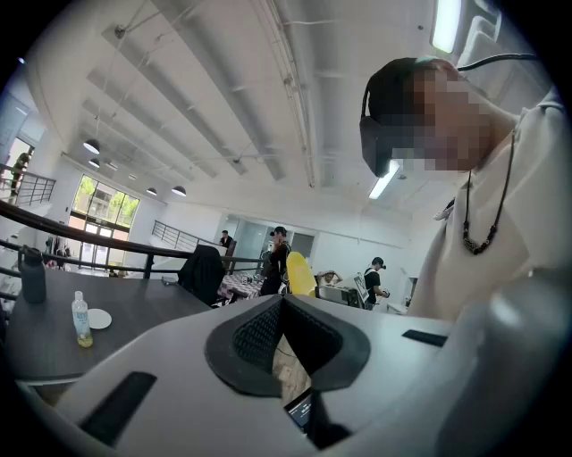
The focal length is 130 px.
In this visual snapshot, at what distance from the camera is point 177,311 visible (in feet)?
1.227

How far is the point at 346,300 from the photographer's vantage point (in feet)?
0.785

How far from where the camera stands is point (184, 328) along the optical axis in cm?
5.0

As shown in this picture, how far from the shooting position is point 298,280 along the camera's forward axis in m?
0.255

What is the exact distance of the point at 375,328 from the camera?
5.2cm

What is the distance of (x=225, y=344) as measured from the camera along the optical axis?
4.5 cm

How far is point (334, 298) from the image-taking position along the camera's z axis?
22.2cm

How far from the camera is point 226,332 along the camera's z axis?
0.176 ft
